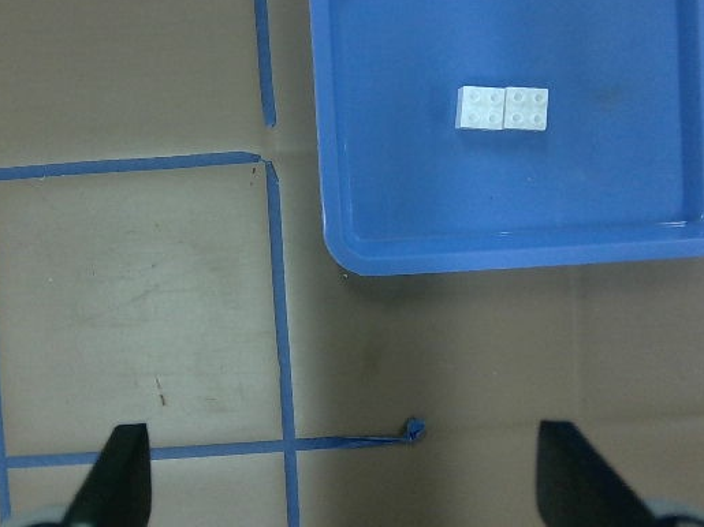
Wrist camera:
the block near (480,103) z distance from camera - 49 centimetres
required jaw opening for the block near (480,103) - 3 centimetres
